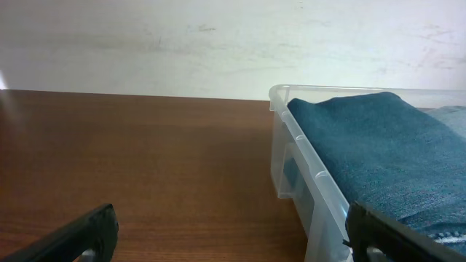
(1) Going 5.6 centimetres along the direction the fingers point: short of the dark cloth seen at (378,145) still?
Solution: yes
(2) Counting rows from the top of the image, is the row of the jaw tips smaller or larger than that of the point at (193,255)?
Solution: smaller
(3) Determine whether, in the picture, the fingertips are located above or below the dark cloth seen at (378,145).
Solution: below
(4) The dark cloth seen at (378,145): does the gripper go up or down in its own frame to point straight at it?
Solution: down
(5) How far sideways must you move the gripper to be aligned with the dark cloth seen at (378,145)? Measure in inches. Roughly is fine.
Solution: right by 6
